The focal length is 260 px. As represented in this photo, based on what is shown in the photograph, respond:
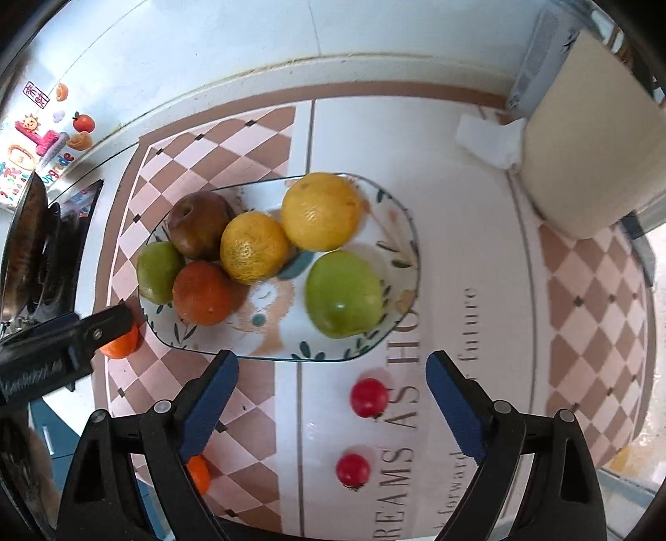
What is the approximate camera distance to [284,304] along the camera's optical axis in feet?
0.72

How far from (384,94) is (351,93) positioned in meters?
0.04

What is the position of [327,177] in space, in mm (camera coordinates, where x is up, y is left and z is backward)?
(76, 3, -175)

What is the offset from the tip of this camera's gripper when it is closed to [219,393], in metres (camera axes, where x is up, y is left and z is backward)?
(-0.008, 0.046, 0.041)

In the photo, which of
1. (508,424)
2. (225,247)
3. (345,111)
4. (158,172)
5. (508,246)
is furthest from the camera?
(158,172)

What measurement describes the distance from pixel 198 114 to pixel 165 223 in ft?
0.70

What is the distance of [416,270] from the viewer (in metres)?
0.19

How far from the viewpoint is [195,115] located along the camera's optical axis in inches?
11.93

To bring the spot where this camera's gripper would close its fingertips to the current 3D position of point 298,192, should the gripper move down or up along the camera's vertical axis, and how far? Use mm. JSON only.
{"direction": "up", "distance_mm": 100}

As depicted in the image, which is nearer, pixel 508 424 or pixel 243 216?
pixel 508 424

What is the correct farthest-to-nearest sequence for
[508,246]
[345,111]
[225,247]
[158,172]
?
[158,172] > [345,111] > [508,246] > [225,247]

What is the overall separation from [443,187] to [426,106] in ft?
0.42

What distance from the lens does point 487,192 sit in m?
0.22

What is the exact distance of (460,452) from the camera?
17.8 cm

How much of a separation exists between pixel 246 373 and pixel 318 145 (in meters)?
0.25

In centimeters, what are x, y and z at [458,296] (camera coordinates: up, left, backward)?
(-1.2, -11.2, -20.8)

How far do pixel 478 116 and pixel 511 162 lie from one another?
0.10m

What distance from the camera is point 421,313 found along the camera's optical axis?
8.26 inches

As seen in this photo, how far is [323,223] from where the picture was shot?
17.3cm

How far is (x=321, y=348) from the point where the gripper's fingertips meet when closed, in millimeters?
65

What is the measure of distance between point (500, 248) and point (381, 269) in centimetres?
12.6

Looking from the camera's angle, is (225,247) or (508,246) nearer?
(225,247)

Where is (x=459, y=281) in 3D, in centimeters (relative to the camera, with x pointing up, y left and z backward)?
(0.1, -11.5, -21.0)

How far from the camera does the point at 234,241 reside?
177 mm

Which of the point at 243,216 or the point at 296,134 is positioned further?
the point at 296,134

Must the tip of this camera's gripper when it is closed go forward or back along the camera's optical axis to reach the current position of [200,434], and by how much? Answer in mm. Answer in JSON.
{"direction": "back", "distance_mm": 60}

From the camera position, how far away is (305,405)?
20.7 centimetres
